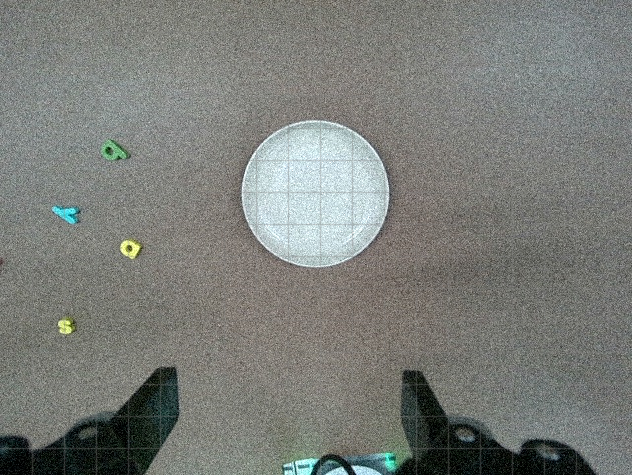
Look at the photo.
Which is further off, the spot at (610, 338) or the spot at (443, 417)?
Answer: the spot at (610, 338)
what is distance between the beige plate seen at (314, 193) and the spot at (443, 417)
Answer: roughly 43.6 centimetres
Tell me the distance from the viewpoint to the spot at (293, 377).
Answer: roughly 61.5 centimetres
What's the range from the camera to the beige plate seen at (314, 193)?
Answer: roughly 53.3 centimetres
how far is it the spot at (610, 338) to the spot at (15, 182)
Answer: roughly 91.6 centimetres
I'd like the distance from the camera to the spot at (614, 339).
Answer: roughly 59.0 centimetres
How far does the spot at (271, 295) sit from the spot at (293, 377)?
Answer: roughly 14.6 centimetres
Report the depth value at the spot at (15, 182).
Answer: roughly 53.5 centimetres
